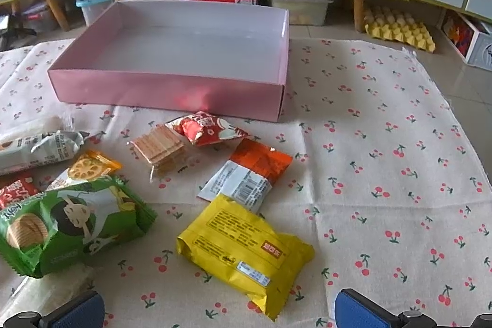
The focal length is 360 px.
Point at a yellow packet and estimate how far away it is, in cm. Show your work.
Location: (228, 241)
Endpoints: (193, 221), (293, 283)
Size in pixels = sqrt((293 - 193)^2 + (283 - 221)^2) = 118 px
Actual size: about 8.5 cm
Depth = focal length * actual size / size in pixels = 360 * 8.5 / 118 = 25.9 cm
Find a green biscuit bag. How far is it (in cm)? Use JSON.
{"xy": [46, 232], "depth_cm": 21.2}
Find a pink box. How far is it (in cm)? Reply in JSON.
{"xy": [167, 54], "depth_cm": 42.8}
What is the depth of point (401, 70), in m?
0.41
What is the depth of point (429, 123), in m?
0.34
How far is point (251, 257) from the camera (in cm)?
23.9
